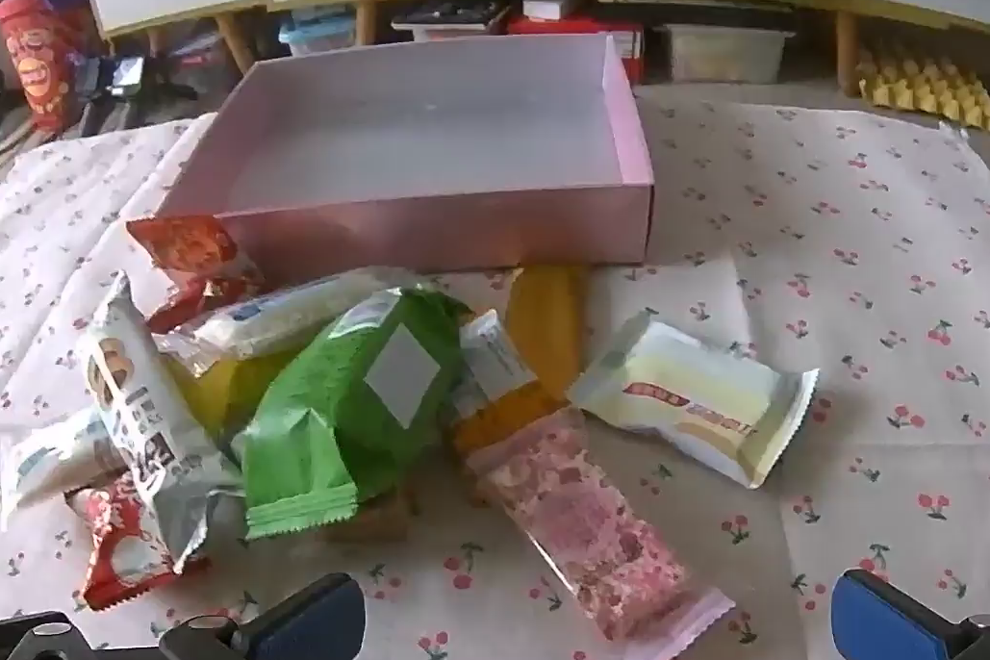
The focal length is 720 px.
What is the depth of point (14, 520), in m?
0.241
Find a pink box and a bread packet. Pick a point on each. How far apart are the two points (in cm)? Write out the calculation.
Pink box: at (471, 151), depth ≈ 41.4 cm
Bread packet: at (733, 412), depth ≈ 27.6 cm
Offset in the image plane ≈ 20.3 cm
Depth offset = 41.4 - 27.6 = 13.8 cm
Total distance = sqrt(offset in the image plane^2 + depth offset^2) = sqrt(20.3^2 + 13.8^2) = 24.5 cm
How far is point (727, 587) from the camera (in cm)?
24.2
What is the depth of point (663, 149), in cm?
42.4
